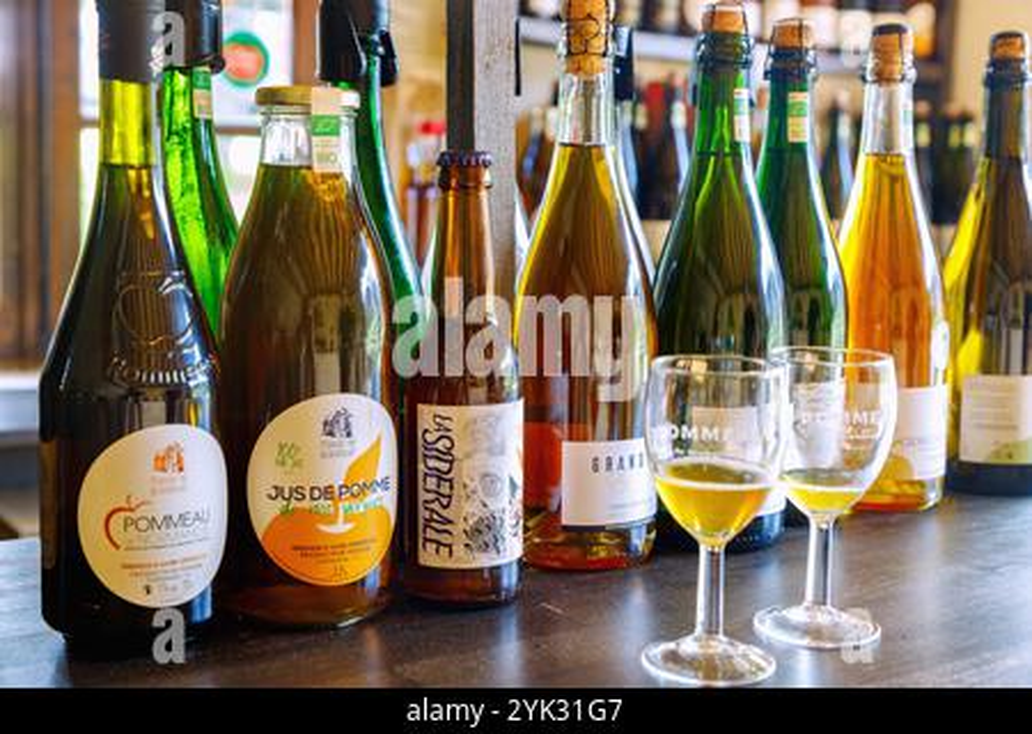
the bottle cap at (x=303, y=97) length (millimetres): 49
camera-to-glass foot at (x=707, y=661) distance (millimetres): 878
the stemmed glass at (x=714, y=492) width across (millimetres): 52
the tall dark bottle at (x=466, y=414)_width (millimetres): 55
